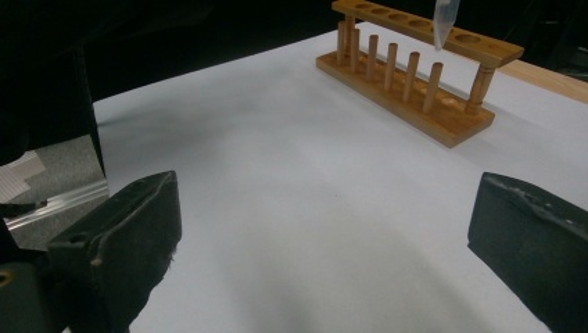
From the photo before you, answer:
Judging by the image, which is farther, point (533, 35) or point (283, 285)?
point (533, 35)

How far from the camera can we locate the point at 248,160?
31.7 centimetres

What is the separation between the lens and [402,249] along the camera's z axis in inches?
9.04

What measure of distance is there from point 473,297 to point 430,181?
10.7 centimetres

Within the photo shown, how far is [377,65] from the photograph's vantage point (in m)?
0.416

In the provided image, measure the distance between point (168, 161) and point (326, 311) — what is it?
0.226 m

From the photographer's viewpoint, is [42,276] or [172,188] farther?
[172,188]

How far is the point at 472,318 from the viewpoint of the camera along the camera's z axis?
190 mm

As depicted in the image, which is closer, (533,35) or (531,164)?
(531,164)

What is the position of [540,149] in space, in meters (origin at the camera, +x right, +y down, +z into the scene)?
(0.246, -0.018, 0.296)

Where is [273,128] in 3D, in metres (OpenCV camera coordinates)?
(-0.022, -0.046, 0.355)

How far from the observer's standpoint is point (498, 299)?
19.8cm

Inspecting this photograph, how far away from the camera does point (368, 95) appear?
38.1 centimetres

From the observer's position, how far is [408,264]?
8.66 inches

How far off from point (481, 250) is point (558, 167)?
0.273 m

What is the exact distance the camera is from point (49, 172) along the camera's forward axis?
1353mm

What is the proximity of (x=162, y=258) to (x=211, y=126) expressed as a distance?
0.997 feet

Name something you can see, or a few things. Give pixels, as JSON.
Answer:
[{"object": "wooden rack", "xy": [416, 79]}]
